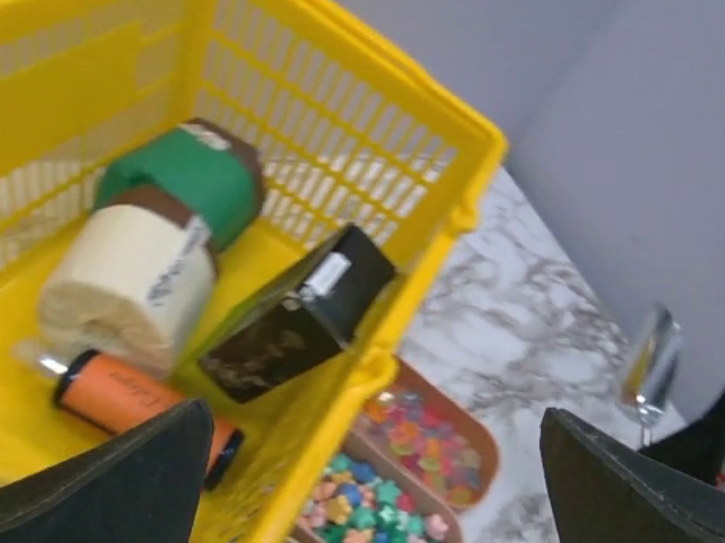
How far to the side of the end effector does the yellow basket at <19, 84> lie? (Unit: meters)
I'd say 0.242 m to the left.
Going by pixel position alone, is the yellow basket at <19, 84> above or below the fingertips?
The yellow basket at <19, 84> appears above the fingertips in the image.
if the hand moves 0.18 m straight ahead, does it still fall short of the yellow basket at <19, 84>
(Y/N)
Y
